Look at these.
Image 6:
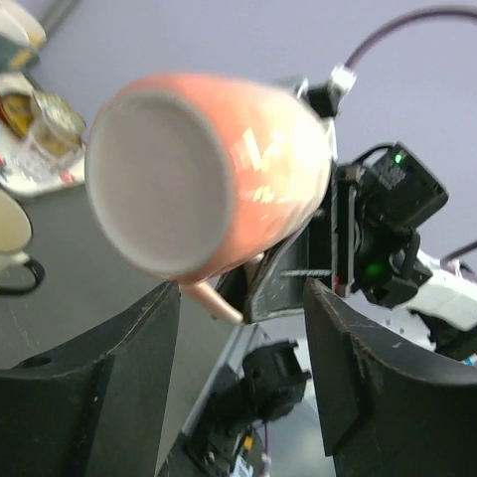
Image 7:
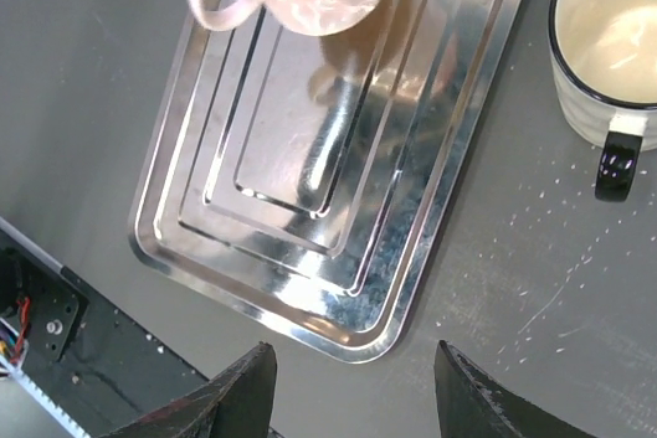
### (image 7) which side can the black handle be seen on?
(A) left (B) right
(B)

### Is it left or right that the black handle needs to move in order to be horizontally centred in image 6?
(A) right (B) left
(A)

